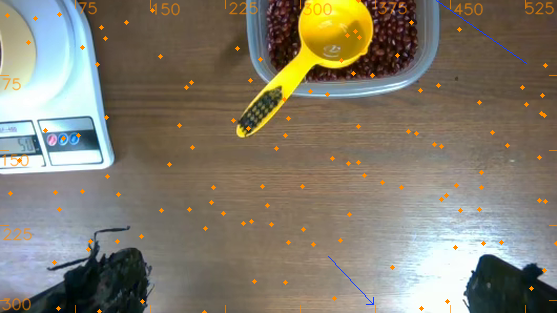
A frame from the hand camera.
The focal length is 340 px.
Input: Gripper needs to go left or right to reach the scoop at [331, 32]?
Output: Right.
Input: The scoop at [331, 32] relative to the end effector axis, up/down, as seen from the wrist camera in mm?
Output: Up by 36 mm.
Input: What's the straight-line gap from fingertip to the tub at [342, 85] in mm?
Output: 220 mm.
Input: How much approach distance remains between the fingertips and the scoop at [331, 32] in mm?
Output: 246 mm.
